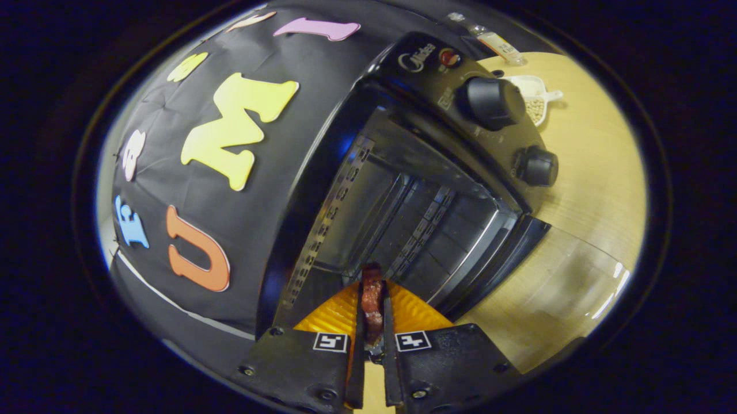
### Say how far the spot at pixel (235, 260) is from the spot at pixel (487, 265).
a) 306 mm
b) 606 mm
b

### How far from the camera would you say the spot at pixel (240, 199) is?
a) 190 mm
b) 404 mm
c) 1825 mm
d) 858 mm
b

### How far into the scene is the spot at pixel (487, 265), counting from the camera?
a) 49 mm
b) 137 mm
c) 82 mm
b

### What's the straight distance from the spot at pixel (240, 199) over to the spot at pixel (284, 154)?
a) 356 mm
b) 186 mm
b

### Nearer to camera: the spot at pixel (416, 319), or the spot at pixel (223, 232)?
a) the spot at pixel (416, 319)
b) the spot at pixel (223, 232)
a

